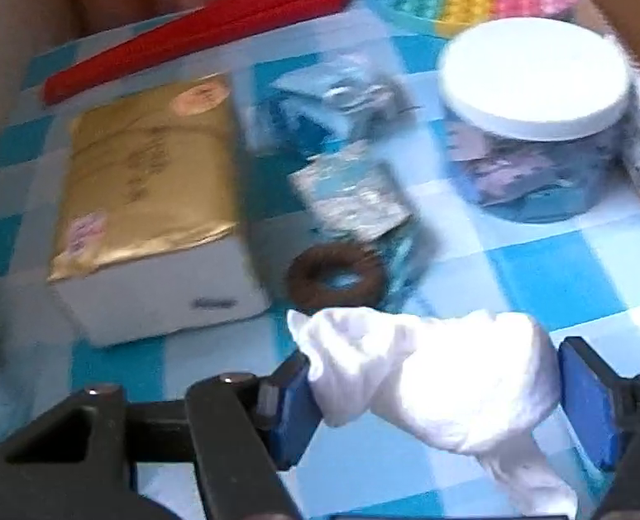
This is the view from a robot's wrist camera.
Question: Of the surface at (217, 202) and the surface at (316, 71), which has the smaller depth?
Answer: surface at (217, 202)

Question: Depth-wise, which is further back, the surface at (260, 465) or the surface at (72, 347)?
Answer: surface at (72, 347)

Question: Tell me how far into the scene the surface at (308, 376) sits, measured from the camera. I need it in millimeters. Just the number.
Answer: 131

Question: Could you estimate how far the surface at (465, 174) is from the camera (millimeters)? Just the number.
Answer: 319

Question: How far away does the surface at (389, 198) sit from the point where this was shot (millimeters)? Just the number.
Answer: 309

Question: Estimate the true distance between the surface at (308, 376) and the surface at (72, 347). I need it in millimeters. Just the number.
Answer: 223

